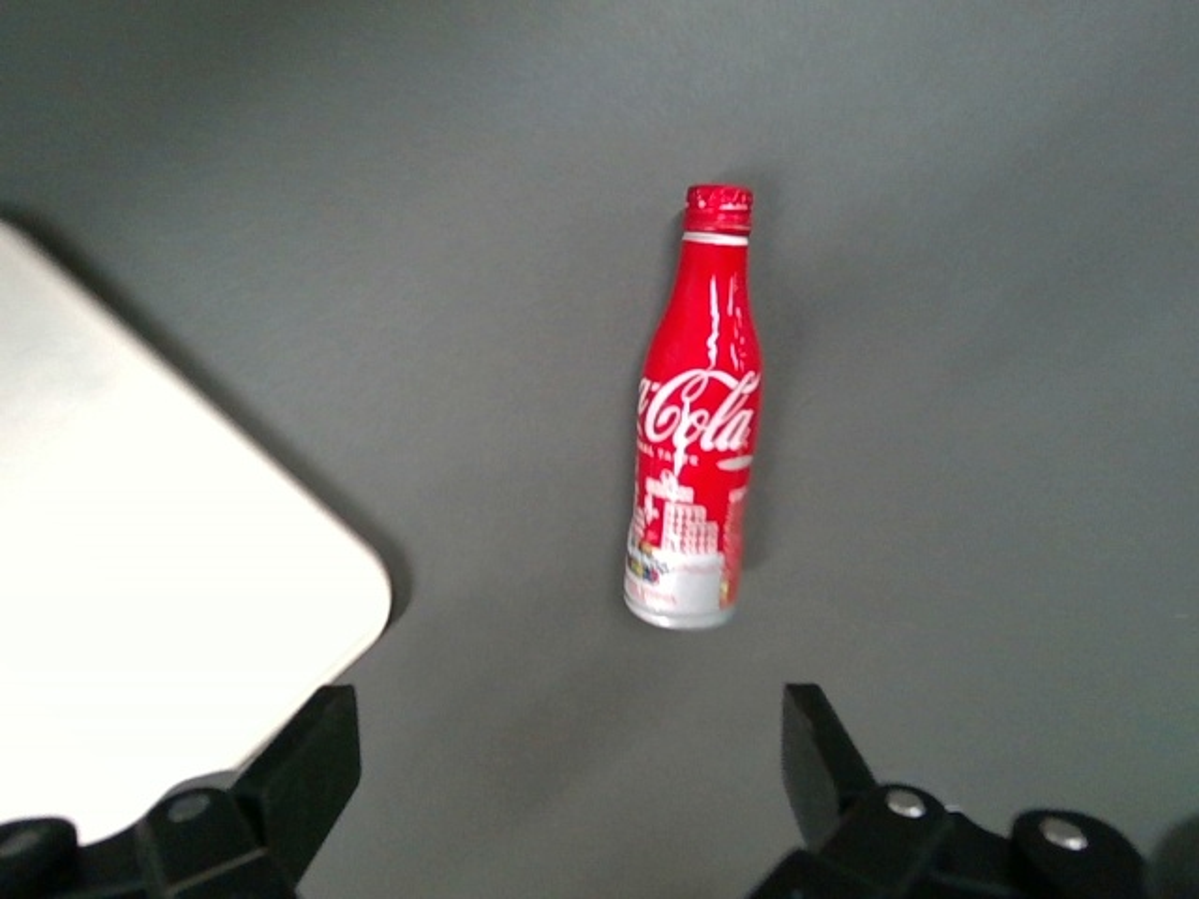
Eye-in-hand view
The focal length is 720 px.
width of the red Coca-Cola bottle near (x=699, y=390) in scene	5 cm
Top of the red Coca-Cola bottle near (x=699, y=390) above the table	5 cm
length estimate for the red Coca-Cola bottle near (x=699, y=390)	19 cm
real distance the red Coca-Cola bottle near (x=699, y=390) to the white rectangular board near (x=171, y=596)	29 cm
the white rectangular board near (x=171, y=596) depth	36 cm
